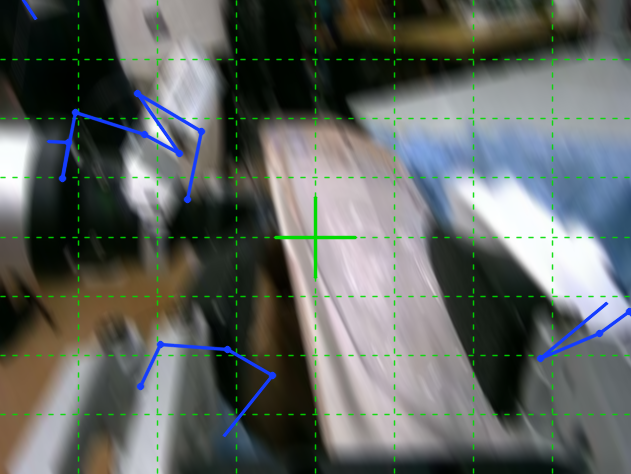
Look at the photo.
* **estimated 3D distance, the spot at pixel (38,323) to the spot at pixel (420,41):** 1.9 meters.
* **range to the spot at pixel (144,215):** 0.2 meters.
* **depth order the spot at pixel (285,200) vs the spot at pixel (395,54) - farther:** The spot at pixel (395,54).
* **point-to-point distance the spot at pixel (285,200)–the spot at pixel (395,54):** 1.5 meters.
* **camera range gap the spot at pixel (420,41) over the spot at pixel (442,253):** 1.1 meters.
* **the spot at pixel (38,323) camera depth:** 1.5 meters.
